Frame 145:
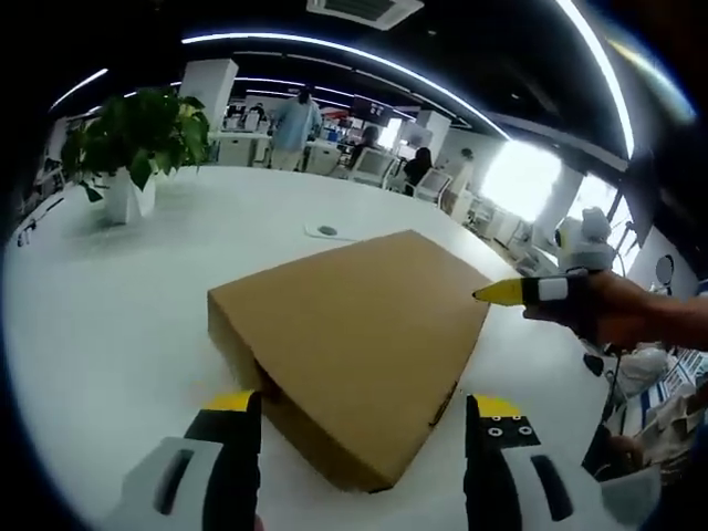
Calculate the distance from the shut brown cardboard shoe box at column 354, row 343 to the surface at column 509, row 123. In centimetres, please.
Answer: approximately 532 centimetres
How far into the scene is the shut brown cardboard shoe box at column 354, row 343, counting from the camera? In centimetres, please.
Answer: approximately 13 centimetres
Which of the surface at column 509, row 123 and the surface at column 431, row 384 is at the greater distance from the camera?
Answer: the surface at column 509, row 123
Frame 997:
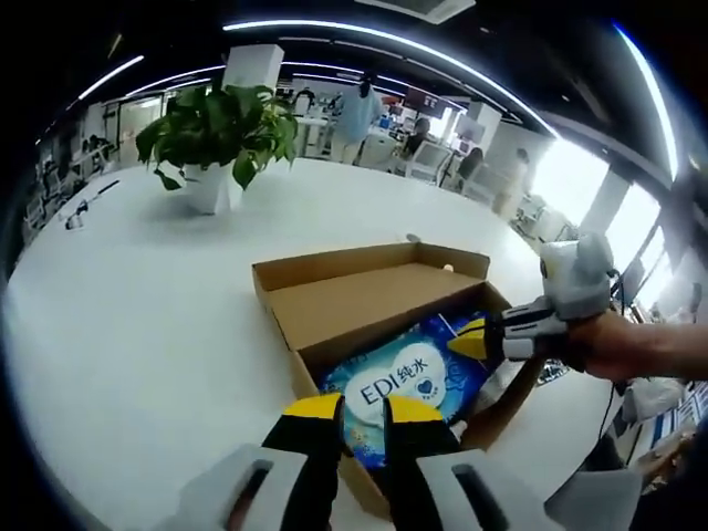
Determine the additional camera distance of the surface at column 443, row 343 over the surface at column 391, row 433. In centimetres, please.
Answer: approximately 18 centimetres
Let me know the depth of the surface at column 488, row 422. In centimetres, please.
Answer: approximately 21 centimetres
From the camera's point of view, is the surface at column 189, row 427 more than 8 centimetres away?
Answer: yes
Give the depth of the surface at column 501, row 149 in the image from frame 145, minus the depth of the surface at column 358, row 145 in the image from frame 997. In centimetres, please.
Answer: 126 centimetres
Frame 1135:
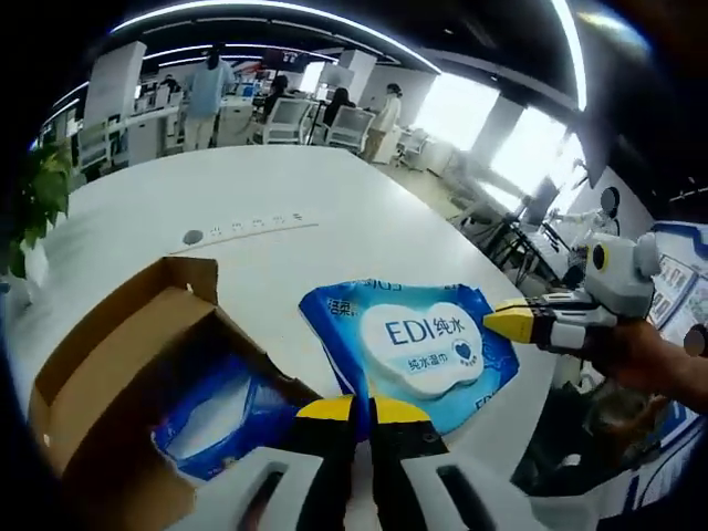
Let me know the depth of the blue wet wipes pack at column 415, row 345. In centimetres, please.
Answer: approximately 14 centimetres
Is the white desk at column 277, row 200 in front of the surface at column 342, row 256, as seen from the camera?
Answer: no
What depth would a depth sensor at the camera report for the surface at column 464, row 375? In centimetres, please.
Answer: approximately 14 centimetres
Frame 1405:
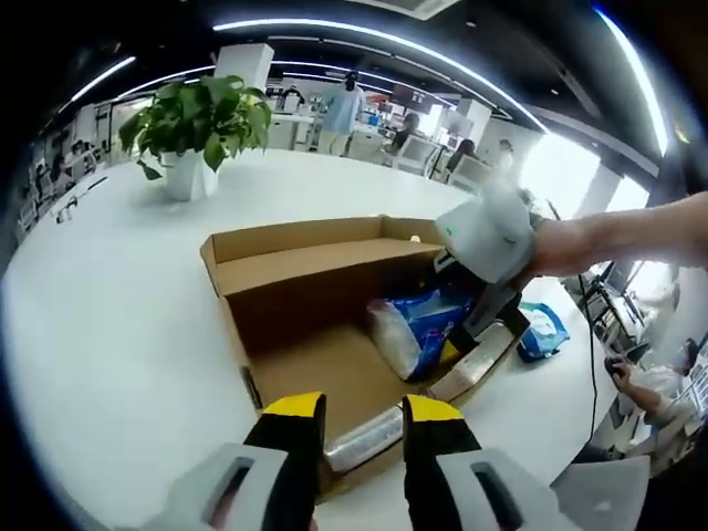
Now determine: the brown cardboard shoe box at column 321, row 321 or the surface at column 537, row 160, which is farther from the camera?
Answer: the surface at column 537, row 160
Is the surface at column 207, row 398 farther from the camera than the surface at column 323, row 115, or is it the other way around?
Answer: the surface at column 323, row 115
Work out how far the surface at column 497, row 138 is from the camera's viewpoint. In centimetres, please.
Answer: approximately 387 centimetres
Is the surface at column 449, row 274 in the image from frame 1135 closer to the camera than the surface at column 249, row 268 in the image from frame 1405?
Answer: no
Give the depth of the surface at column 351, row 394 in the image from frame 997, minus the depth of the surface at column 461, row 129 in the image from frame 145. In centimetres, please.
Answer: -415 centimetres
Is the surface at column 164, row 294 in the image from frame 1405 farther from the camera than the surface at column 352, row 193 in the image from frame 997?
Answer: no
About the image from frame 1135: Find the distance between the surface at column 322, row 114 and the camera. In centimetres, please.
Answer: approximately 237 centimetres
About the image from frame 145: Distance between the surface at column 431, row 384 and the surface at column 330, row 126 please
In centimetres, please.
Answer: approximately 585 centimetres
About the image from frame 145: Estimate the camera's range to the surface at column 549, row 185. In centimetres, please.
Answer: approximately 296 centimetres
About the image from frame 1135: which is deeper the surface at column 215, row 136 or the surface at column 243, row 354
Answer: the surface at column 215, row 136
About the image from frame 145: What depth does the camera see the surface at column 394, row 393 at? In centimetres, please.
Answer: approximately 11 centimetres
